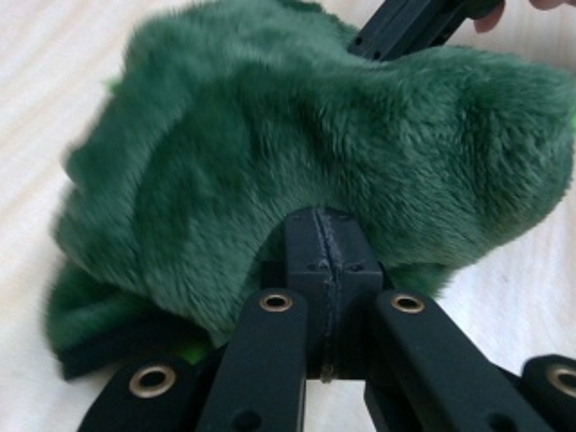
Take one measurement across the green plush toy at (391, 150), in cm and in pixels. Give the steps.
Physical size: about 12.1 cm
Endpoints: (71, 191), (572, 127)
Size in pixels = sqrt((572 - 71)^2 + (191 - 127)^2) = 505 px
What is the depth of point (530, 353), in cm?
14.2
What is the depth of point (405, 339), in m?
0.062
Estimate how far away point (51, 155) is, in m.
0.171
